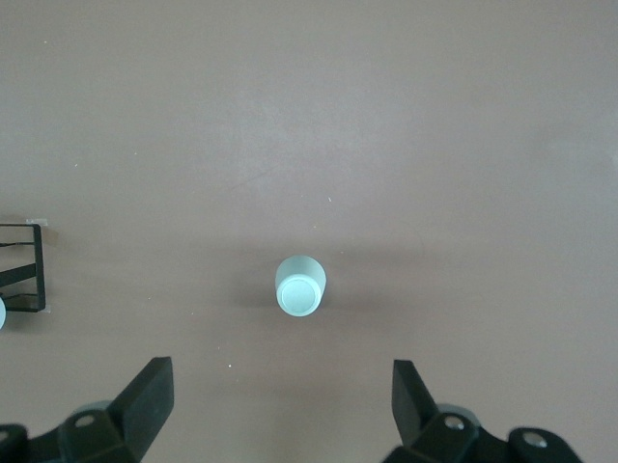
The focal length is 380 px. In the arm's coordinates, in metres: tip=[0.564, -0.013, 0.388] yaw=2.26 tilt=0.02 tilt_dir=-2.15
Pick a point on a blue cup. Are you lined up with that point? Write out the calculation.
Blue cup: pixel (301, 275)
Where the gripper would land: (303, 247)
Gap right in the picture ≈ -0.001 m
Gap up in the picture ≈ -0.025 m
Picture right, in the arm's axes = (cos(yaw), sin(yaw)) = (cos(2.26), sin(2.26)) = (-0.636, 0.772)
Picture up, in the arm's axes = (-sin(yaw), cos(yaw)) = (-0.772, -0.636)
Move = gap right * picture right + gap up * picture up = -0.001 * (-0.636, 0.772) + (-0.025) * (-0.772, -0.636) = (0.020, 0.015) m
Target = tip + move = (0.564, -0.013) + (0.020, 0.015) = (0.584, 0.002) m
Length of the move = sqrt(0.020^2 + 0.015^2) = 0.025 m
Lined up (within 0.02 m)? 0.025 >= 0.02, so no
